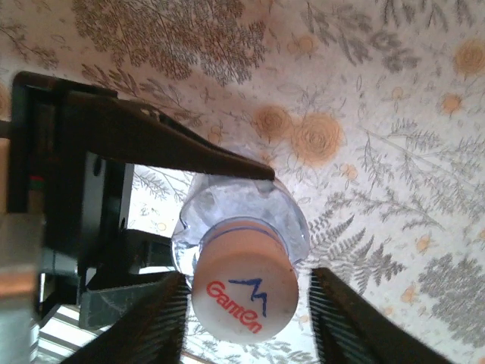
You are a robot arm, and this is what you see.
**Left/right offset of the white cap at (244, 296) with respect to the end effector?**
Should be 0.2 centimeters to the left.

